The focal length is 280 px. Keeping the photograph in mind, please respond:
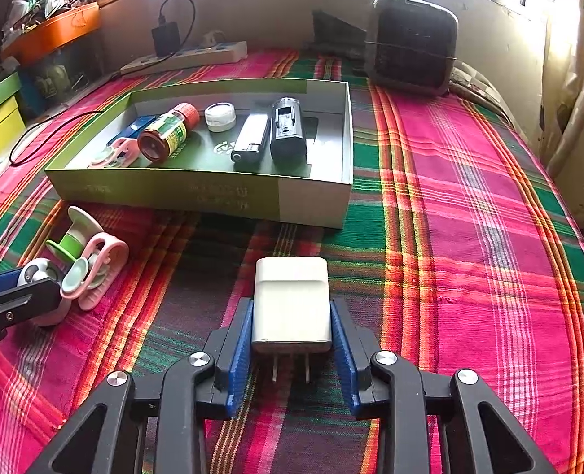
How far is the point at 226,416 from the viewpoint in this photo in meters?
0.066

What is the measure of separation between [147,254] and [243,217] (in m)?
0.065

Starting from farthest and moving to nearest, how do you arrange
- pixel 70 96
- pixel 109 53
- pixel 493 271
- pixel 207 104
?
pixel 109 53 → pixel 70 96 → pixel 207 104 → pixel 493 271

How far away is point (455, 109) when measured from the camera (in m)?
0.295

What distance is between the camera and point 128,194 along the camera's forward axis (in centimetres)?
16.5

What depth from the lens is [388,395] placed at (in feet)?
0.219

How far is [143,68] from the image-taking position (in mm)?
400

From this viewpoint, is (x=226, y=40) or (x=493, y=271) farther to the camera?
(x=226, y=40)

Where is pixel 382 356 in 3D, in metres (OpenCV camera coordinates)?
(0.029, 0.038, 0.079)

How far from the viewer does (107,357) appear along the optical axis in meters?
0.110

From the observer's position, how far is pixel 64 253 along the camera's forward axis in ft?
0.391

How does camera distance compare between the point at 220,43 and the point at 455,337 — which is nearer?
the point at 455,337

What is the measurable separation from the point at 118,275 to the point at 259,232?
91 mm

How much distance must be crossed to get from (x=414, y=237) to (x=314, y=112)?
160mm

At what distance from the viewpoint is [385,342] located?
118mm

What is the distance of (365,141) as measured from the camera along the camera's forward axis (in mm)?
225

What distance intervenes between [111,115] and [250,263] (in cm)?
23.8

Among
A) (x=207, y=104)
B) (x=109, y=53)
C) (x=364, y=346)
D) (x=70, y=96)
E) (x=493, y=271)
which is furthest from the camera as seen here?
(x=109, y=53)

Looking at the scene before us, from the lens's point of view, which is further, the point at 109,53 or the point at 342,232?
the point at 109,53

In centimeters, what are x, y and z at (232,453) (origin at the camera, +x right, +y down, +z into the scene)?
(-2.5, 9.0, 8.7)

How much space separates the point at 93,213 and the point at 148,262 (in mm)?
82

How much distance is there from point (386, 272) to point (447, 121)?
238 millimetres

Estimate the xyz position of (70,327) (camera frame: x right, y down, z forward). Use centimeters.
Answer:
(-13.1, 5.4, 11.8)
